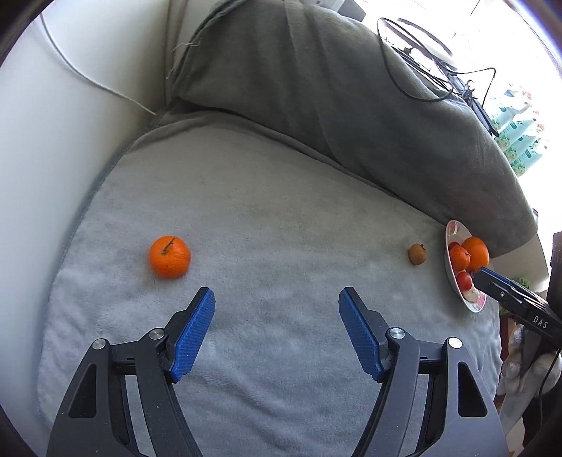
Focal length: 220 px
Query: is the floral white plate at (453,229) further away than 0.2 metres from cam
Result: Yes.
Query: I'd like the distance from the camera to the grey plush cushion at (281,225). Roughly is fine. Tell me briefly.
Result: Its depth is about 0.23 metres.
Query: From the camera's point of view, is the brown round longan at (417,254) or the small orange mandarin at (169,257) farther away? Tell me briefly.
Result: I think the brown round longan.
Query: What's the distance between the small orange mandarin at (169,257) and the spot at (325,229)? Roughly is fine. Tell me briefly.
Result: Roughly 0.17 metres.
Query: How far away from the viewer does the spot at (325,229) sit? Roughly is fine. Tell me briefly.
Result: Somewhere near 0.24 metres.
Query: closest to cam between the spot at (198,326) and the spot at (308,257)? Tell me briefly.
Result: The closer one is the spot at (198,326).
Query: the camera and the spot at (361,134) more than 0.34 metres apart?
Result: No.
